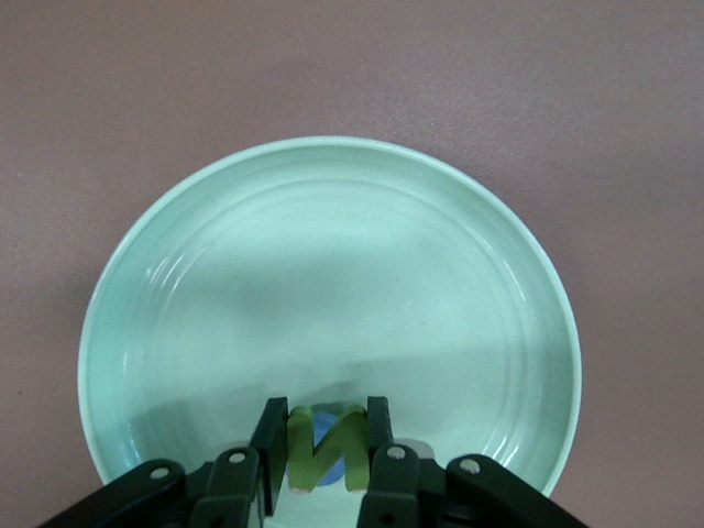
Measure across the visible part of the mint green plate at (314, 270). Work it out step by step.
Physical span ≈ 18.2 cm
Edges: (89, 305), (573, 318)
Span in pixels = sqrt((573 - 89)^2 + (318 - 305)^2) = 484 px
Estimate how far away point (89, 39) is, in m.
0.172
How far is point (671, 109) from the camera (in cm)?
17.6
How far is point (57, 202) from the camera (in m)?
0.180
